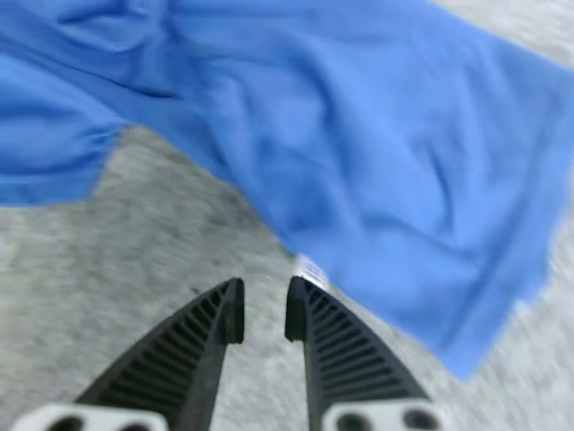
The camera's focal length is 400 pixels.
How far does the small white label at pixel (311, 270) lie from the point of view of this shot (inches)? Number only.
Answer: 7.5
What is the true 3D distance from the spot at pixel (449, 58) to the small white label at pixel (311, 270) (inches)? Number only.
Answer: 5.6
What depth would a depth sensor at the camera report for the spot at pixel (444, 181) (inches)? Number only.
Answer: 8.0
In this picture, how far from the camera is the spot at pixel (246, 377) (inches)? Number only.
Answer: 7.0
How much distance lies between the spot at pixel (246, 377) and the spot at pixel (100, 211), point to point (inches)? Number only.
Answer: 4.1
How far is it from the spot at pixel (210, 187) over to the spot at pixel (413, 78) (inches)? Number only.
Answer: 4.9
